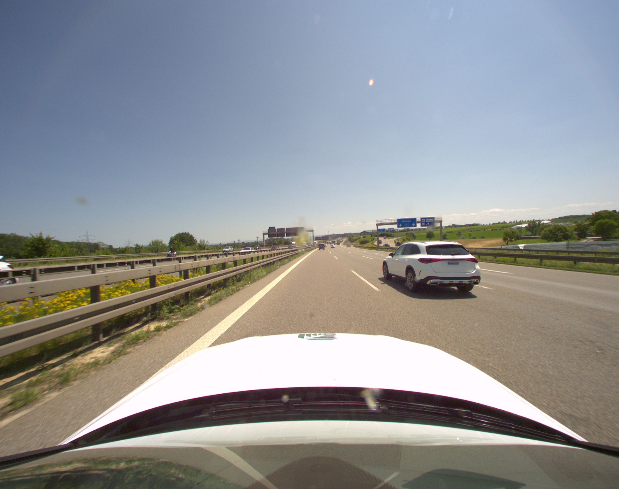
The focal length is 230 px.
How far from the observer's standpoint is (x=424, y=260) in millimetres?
6606

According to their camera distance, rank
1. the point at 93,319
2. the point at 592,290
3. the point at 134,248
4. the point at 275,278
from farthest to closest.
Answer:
the point at 134,248 → the point at 275,278 → the point at 592,290 → the point at 93,319

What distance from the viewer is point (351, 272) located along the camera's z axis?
13.0 m

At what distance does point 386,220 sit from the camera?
65256 mm

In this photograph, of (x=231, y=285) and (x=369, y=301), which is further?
(x=231, y=285)

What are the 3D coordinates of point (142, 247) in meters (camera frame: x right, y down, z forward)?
(-29.67, 0.47, 42.33)

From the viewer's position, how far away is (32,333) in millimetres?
2839

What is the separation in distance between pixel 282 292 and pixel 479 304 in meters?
5.62

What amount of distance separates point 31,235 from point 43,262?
26.8 metres

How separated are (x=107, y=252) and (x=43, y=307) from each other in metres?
39.0

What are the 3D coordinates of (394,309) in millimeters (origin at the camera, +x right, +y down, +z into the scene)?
(2048, 1541, 5583)

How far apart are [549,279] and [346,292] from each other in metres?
8.80

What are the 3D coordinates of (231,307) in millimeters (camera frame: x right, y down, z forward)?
(-1978, 1577, 6004)

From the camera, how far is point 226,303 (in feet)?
21.0

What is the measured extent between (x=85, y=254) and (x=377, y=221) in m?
60.3

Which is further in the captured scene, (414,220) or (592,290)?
(414,220)

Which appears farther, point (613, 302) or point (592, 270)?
point (592, 270)

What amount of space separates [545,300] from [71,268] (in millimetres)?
12450

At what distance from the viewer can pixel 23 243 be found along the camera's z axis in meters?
27.6

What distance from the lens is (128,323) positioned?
15.7 feet

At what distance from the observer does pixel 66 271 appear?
614 cm

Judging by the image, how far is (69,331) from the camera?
3.16 m

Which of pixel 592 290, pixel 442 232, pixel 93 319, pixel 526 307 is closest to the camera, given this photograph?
pixel 93 319
